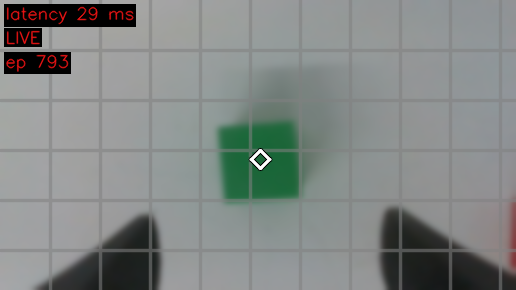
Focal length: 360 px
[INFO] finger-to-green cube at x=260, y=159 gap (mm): 106
